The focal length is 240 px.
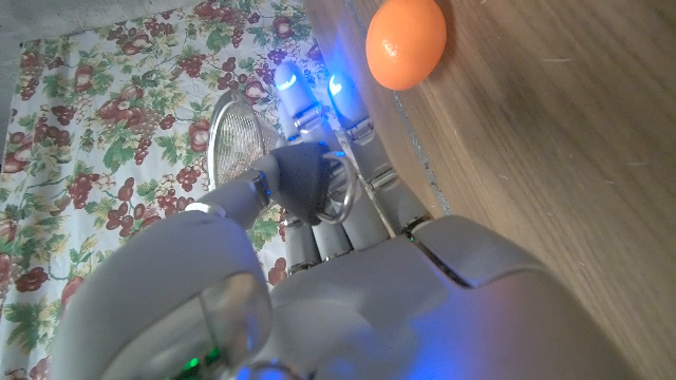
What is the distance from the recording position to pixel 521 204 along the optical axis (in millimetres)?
195

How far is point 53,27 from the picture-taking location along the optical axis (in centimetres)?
73.2

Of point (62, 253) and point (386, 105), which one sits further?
point (62, 253)

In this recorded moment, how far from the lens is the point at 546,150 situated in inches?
6.46

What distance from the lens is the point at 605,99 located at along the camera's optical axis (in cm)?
12.8

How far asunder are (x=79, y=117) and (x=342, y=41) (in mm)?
730

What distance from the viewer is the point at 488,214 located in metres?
0.234

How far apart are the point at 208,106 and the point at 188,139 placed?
0.107 metres

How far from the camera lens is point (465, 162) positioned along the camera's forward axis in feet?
0.803

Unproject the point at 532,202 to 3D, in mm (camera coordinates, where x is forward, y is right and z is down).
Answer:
(185, 156, 5)

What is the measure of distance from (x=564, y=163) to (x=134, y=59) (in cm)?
100.1

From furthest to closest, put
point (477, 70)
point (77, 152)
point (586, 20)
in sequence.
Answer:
point (77, 152) > point (477, 70) > point (586, 20)

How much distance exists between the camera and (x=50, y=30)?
73.3 centimetres

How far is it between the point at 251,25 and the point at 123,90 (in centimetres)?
41.6

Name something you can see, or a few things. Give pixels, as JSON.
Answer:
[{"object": "mesh bowl", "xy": [242, 137]}]

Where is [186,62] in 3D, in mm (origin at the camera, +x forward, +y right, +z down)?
(713, -441, -367)

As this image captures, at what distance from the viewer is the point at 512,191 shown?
0.200 meters

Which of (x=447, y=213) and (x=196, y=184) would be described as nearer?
(x=447, y=213)
